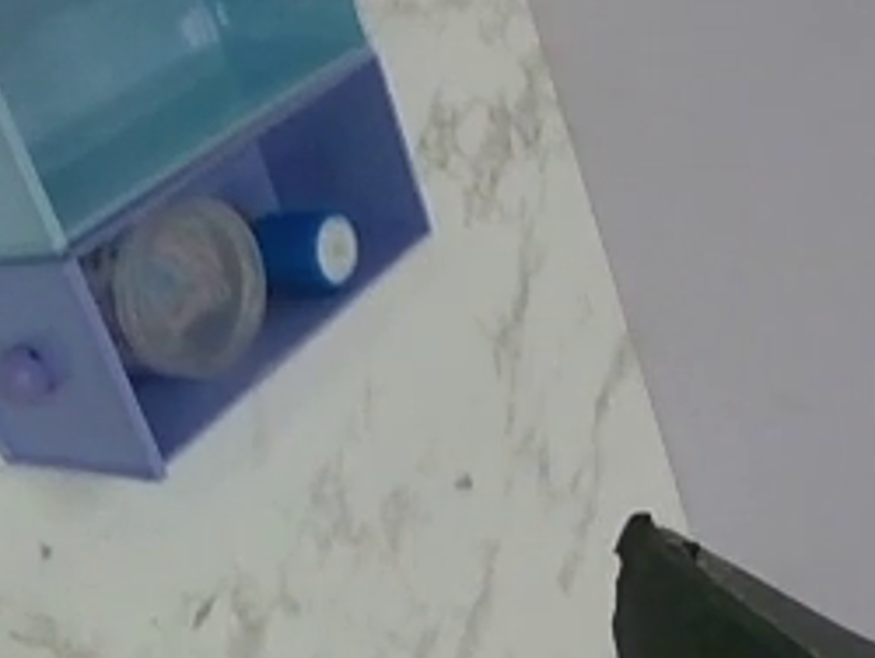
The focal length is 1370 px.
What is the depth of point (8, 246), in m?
0.396
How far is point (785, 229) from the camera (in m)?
0.670
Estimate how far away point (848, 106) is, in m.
0.619
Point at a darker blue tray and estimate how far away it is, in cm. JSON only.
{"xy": [43, 390], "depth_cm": 41.8}
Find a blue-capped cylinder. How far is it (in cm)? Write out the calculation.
Location: (309, 253)
Edges: (264, 255), (358, 255)
Span in the image = 358 - 264 = 94 px
Real span ~ 3.3 cm
Depth = focal length * real span / span in the image = 1370 * 3.3 / 94 = 48.1 cm
